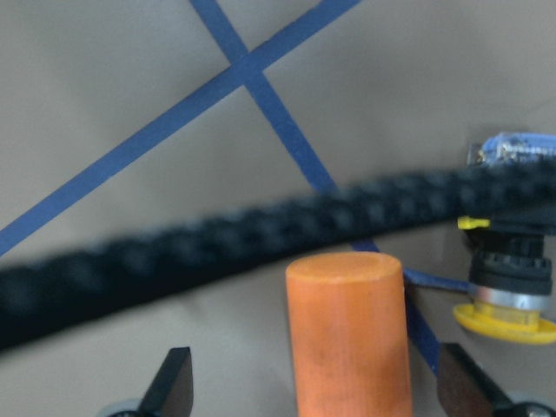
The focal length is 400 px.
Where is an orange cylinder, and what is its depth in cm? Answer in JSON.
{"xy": [346, 306], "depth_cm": 14.4}
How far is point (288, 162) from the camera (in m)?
0.18
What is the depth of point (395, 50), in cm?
17.5
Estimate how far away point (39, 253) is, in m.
0.19
